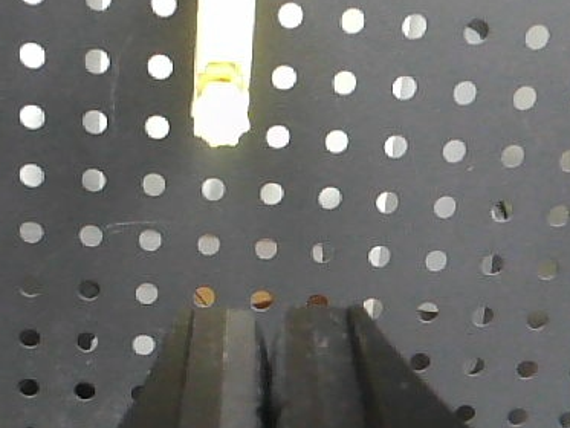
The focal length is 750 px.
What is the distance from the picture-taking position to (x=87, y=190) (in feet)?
0.666

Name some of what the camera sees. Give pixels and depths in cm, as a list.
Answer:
- pale yellow upright fitting [225, 25]: 17.6 cm

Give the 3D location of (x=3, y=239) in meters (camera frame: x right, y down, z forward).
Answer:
(-0.076, 0.007, 0.206)

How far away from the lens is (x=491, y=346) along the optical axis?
0.739 ft

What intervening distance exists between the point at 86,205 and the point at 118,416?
0.065m

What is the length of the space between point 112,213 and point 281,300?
0.053m

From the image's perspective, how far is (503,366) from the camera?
22.7cm

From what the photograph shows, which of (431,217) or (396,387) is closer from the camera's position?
(396,387)

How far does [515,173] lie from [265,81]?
73mm

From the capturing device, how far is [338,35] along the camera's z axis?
19.2cm

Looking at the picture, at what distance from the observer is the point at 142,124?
0.648 feet

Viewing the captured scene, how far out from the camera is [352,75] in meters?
0.196

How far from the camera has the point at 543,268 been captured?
21.8 cm

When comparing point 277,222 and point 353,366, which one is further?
point 277,222

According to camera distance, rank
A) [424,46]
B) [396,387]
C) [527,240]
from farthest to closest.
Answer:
[527,240], [424,46], [396,387]

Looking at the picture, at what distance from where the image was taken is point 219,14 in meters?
0.175

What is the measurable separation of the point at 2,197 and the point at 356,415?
14.3 cm

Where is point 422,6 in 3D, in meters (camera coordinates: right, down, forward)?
(0.035, -0.053, 0.191)
